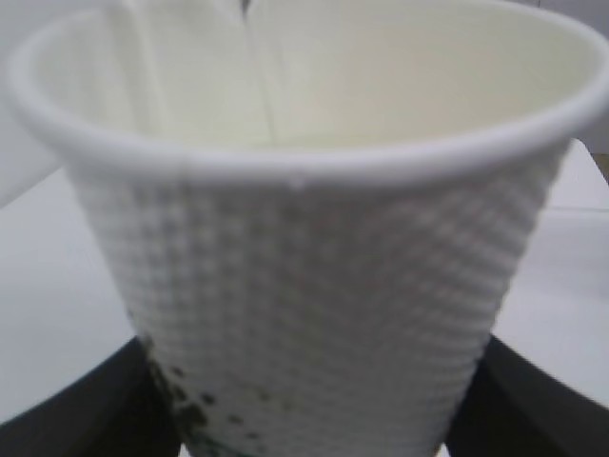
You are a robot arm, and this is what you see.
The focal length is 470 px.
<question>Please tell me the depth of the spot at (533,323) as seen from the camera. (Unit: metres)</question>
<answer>0.303 m</answer>
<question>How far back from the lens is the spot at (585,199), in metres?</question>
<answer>0.420 m</answer>
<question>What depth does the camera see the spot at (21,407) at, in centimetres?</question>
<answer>27.2 cm</answer>
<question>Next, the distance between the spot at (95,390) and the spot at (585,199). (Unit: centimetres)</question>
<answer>45.1 cm</answer>
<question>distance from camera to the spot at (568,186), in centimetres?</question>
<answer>44.0 cm</answer>
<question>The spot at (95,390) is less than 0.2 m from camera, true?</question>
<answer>Yes</answer>
